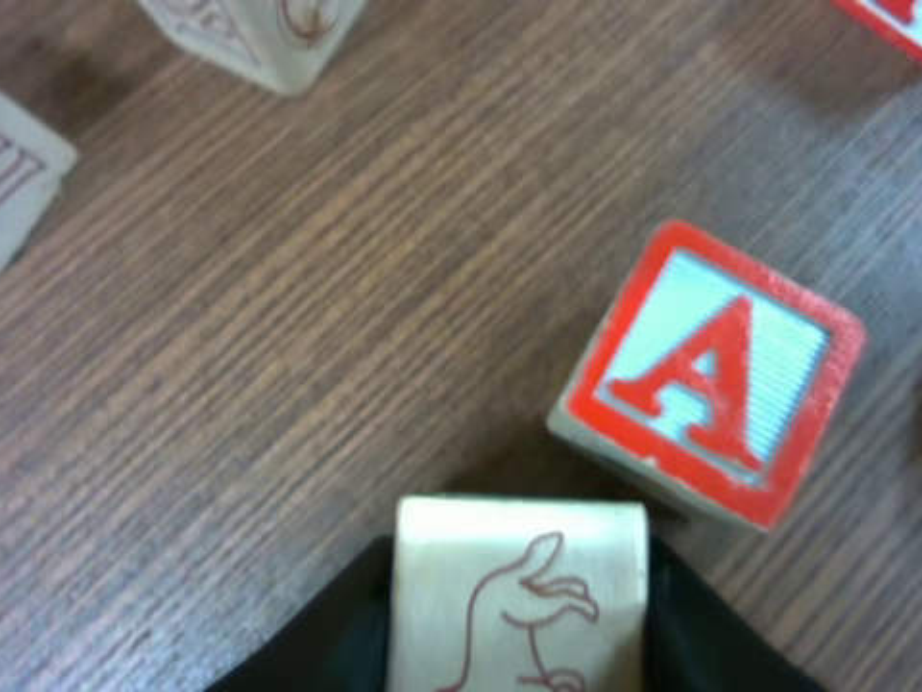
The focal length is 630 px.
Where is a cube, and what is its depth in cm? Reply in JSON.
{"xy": [707, 383], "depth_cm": 7.6}
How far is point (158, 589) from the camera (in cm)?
10.0
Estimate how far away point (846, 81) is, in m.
0.119
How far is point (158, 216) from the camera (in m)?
0.113
